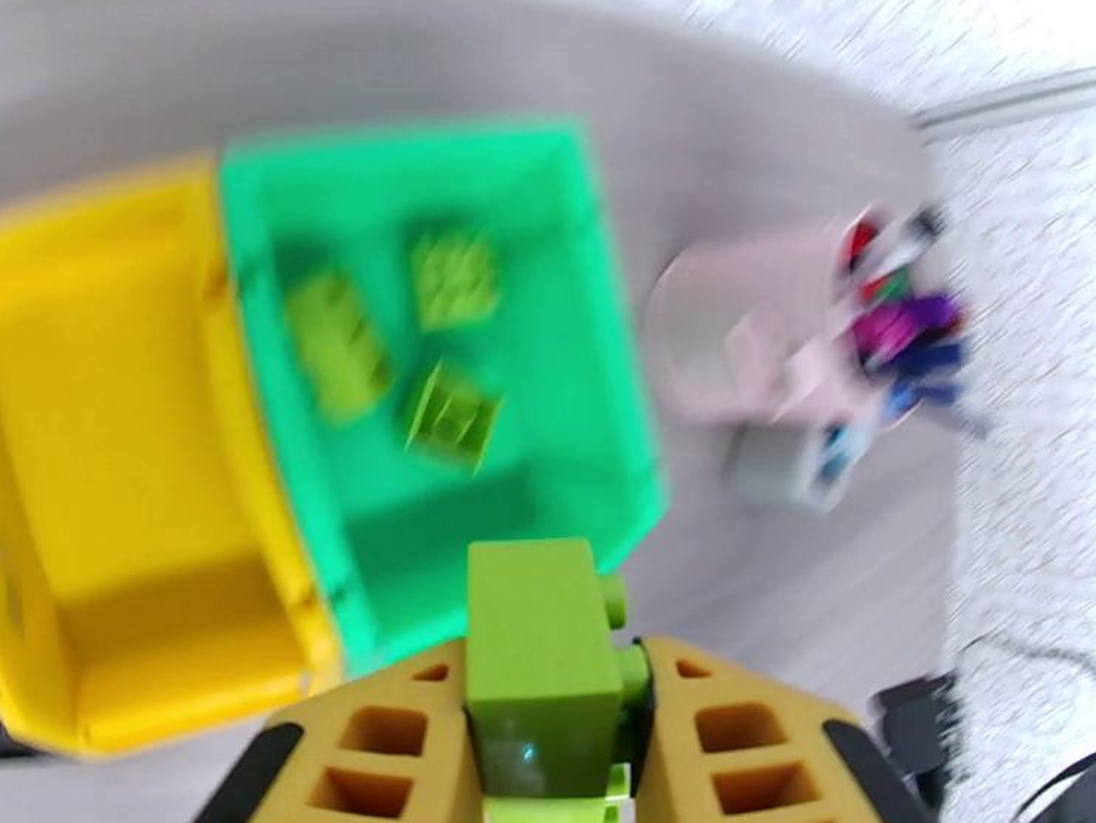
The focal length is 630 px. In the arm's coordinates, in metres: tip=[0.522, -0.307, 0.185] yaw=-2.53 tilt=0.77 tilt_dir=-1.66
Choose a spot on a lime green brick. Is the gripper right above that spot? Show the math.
Lime green brick: at (538, 646)
Going straight down, the gripper lands at: (320, 526)
Error right in the image ≈ -0.012 m (measured in the arm's xy plane; from this camera angle, the point appears right of the landing spot)
Error up in the image ≈ 0.012 m (measured in the arm's xy plane; from this camera angle, the point appears below the landing spot)
Image right, in the arm's axes = (cos(yaw), sin(yaw)) = (cos(-2.53), sin(-2.53)) = (-0.819, -0.574)
Image up, in the arm's axes = (-sin(yaw), cos(yaw)) = (0.574, -0.819)
Move = error right · image right + error up · image up = -0.012 · (-0.819, -0.574) + 0.012 · (0.574, -0.819) = (0.017, -0.003) m
Target = tip + move = (0.522, -0.307) + (0.017, -0.003) = (0.539, -0.310) m
Distance to move = √(0.017² + (-0.003)²) = 0.017 m
Lined up (within 0.02 m)? 0.017 < 0.02, so yes
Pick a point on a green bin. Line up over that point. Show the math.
Green bin: at (594, 364)
Going straight down, the gripper lands at: (320, 526)
Error right in the image ≈ 0.076 m
Error up in the image ≈ 0.061 m
Image right, in the arm's axes = (cos(yaw), sin(yaw)) = (cos(-2.53), sin(-2.53)) = (-0.819, -0.574)
Image up, in the arm's axes = (-sin(yaw), cos(yaw)) = (0.574, -0.819)
Move = error right · image right + error up · image up = 0.076 · (-0.819, -0.574) + 0.061 · (0.574, -0.819) = (-0.027, -0.094) m
Target = tip + move = (0.522, -0.307) + (-0.027, -0.094) = (0.495, -0.401) m
Distance to move = √((-0.027)² + (-0.094)²) = 0.098 m
Lined up before moving (within 0.02 m)? 0.098 ≥ 0.02, so no
